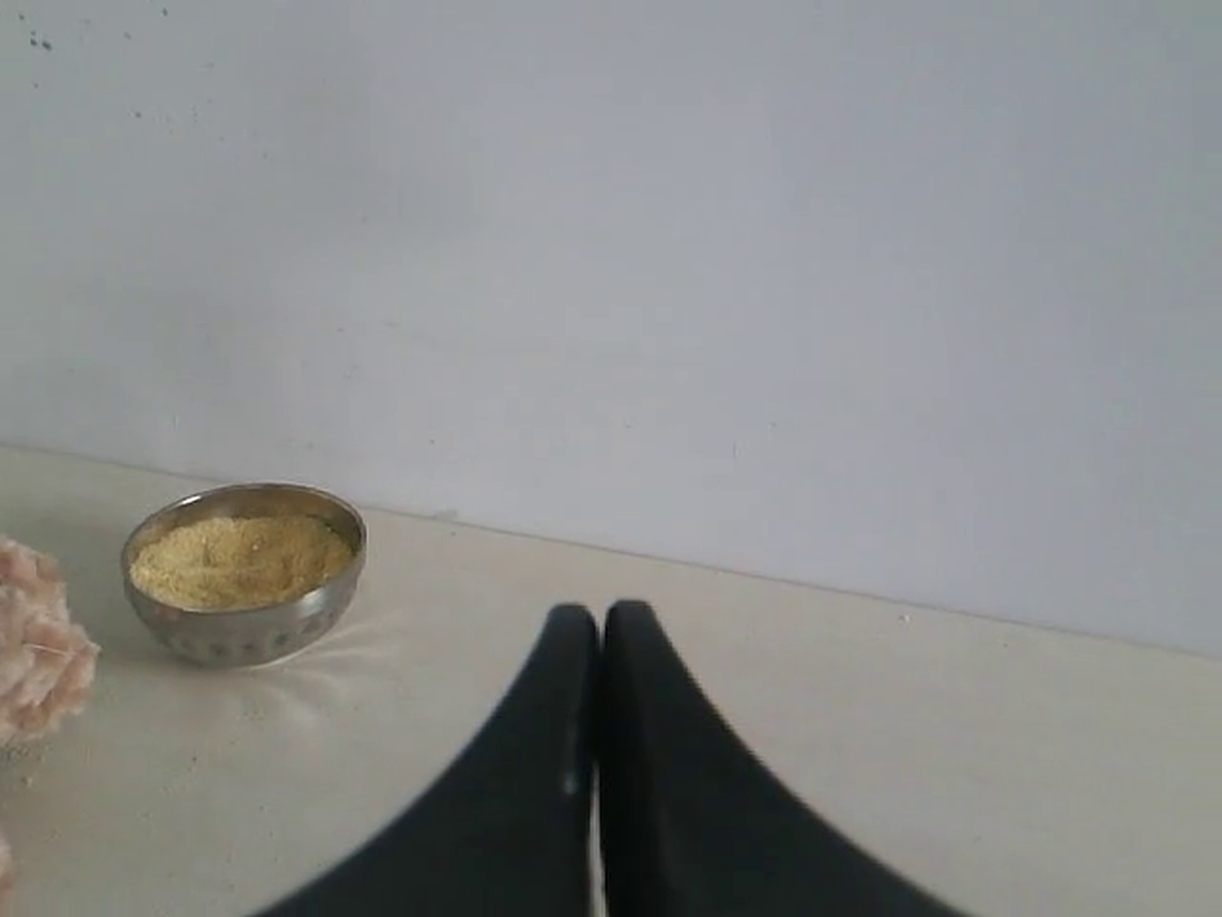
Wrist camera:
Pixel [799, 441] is 0.12 m above the table.
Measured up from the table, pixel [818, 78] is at 0.35 m.
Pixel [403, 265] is 0.20 m above the table.
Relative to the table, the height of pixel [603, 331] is 0.18 m.
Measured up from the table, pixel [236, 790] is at 0.00 m.
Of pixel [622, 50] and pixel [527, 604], pixel [527, 604] is lower.
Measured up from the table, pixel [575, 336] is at 0.17 m.
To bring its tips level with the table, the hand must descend 0.32 m.
